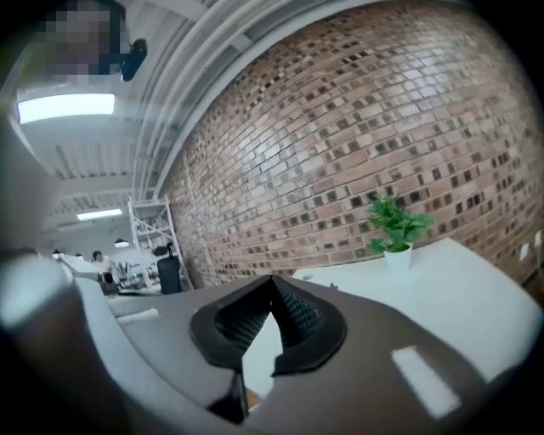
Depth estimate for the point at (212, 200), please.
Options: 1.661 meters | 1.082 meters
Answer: 1.082 meters
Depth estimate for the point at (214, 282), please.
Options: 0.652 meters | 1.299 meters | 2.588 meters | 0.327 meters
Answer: 1.299 meters
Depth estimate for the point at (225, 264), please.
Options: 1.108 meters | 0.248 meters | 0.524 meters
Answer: 1.108 meters
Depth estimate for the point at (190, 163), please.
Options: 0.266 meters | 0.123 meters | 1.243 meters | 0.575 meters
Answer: 1.243 meters
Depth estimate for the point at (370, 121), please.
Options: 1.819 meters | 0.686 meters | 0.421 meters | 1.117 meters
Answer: 0.421 meters
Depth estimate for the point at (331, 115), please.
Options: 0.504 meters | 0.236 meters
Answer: 0.504 meters
